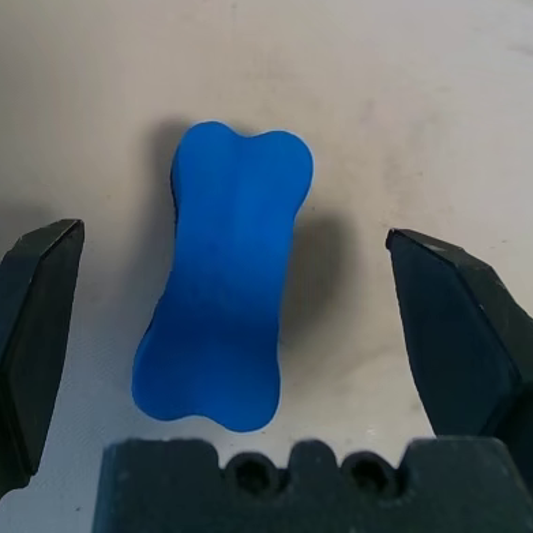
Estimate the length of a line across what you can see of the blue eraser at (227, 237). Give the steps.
Physical span: about 7.3 cm
Endpoints: (201, 415), (243, 137)
Span in pixels = sqrt((243 - 201)^2 + (415 - 137)^2) = 281 px
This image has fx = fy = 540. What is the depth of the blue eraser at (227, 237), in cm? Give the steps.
Distance = focal length * physical span / span in pixels = 540 * 7.3 / 281 = 14.0 cm
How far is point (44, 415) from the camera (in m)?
0.095
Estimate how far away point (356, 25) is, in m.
0.166
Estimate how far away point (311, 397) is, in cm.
15.7
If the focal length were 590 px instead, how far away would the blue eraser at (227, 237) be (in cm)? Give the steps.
Distance = focal length * physical span / span in pixels = 590 * 7.3 / 281 = 15.3 cm
